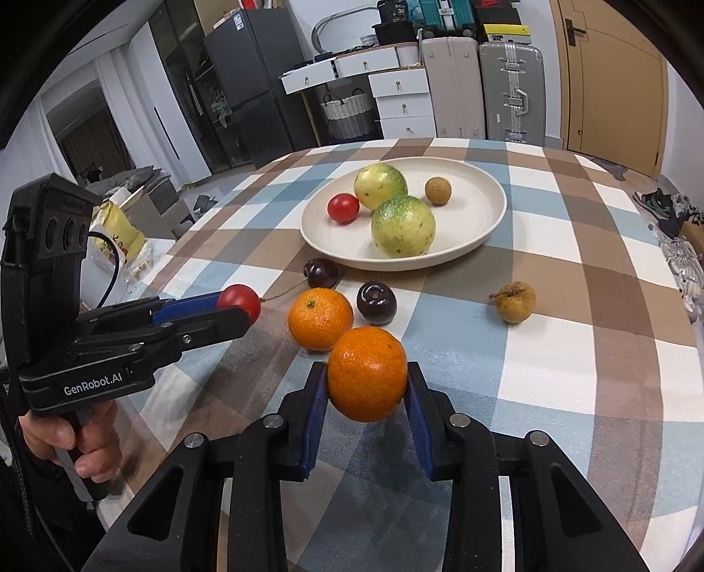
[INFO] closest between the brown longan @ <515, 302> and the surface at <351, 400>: The surface at <351, 400>.
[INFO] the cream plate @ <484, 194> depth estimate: 0.24 meters.
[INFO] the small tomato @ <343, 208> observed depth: 0.25 meters.
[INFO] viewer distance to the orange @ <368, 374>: 0.10 meters.
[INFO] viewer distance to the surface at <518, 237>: 0.21 meters.
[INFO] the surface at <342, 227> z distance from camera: 0.26 meters.
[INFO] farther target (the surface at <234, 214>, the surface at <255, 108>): The surface at <255, 108>.
